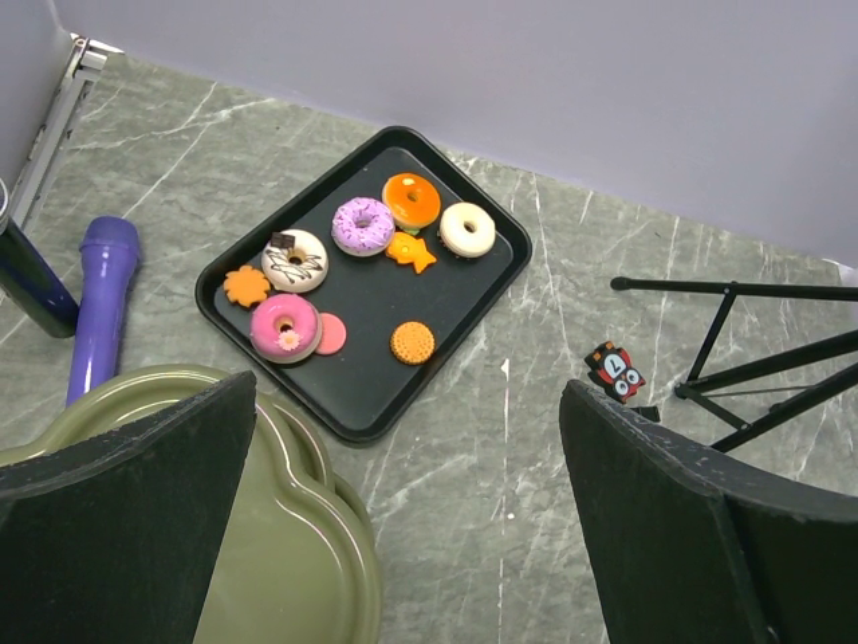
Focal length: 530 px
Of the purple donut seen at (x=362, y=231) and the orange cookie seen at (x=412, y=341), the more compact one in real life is the orange cookie.
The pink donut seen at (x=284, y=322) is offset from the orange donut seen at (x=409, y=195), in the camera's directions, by 12.0 centimeters left, 14.8 centimeters down and 9.3 centimeters back.
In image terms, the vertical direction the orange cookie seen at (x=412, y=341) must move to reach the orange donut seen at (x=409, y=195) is up.
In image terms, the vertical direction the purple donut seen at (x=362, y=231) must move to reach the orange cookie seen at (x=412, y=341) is down.
